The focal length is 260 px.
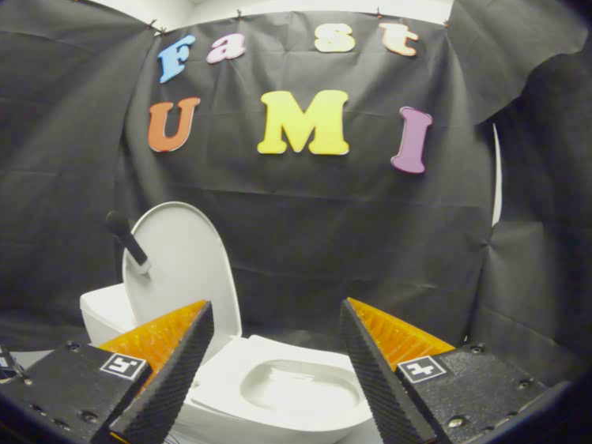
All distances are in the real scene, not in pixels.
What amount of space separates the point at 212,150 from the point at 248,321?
1.032 meters

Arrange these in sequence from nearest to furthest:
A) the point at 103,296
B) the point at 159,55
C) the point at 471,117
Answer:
the point at 103,296 < the point at 471,117 < the point at 159,55

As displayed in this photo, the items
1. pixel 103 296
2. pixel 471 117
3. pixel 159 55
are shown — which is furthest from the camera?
pixel 159 55

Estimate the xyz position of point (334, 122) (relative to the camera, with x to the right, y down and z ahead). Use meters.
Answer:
(0.170, -0.481, 1.002)

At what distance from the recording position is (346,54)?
951 millimetres

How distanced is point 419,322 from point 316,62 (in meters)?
1.494

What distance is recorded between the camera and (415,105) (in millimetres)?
914

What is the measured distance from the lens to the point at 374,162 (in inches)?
39.24

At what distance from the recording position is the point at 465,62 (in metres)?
0.704

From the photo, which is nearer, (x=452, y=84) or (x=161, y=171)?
(x=452, y=84)

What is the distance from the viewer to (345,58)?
37.62 inches

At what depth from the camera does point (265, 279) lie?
1.191 m

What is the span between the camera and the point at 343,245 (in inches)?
42.83

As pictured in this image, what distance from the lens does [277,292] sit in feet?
3.895

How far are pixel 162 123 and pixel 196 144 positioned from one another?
0.309 meters

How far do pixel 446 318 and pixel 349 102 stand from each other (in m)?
1.198

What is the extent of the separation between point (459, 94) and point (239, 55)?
1.135 m

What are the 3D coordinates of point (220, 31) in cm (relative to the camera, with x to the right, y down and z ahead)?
(-44.7, -131.8, 105.5)

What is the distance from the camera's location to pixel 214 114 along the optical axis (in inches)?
44.63

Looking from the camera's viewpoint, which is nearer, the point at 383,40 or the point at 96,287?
the point at 383,40

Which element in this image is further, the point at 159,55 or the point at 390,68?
the point at 159,55

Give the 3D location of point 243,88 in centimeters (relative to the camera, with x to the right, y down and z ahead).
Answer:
(-25.2, -75.5, 107.4)

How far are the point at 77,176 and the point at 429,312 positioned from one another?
190.9 centimetres
